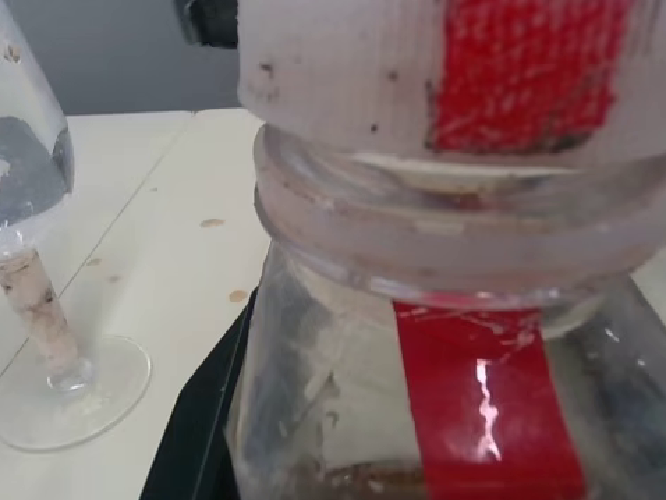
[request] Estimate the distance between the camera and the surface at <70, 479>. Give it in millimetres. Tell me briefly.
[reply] It's about 241 millimeters away.
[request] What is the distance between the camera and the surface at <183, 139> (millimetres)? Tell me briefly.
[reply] Looks like 533 millimeters.
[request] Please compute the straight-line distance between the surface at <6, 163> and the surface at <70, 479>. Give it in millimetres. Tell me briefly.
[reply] It's about 135 millimeters.
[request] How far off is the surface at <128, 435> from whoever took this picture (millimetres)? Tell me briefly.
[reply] Somewhere near 256 millimeters.
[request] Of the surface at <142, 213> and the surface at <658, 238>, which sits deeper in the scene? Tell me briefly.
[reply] The more distant is the surface at <142, 213>.
